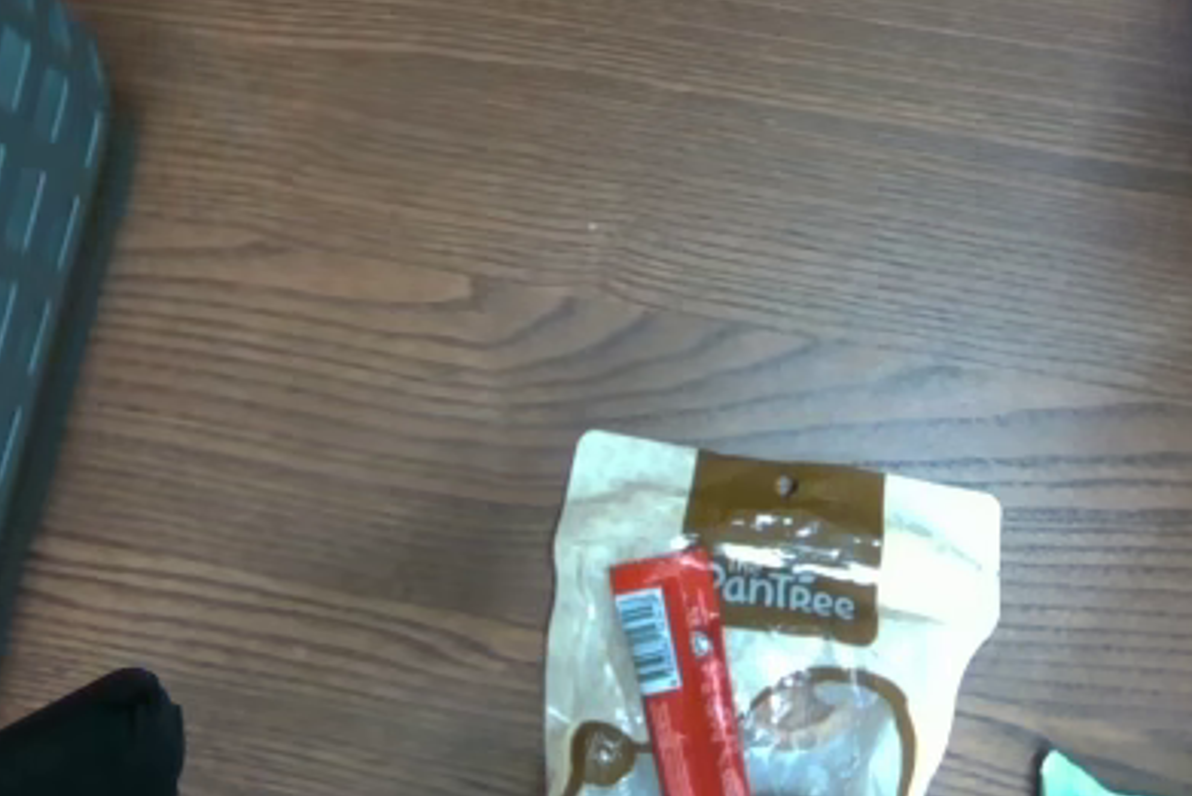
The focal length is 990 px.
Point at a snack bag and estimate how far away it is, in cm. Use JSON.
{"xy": [855, 553], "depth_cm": 34.1}
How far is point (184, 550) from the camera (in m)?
0.356
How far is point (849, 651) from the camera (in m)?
0.327
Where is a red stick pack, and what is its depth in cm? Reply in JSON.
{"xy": [666, 587], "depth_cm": 32.6}
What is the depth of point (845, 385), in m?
0.371
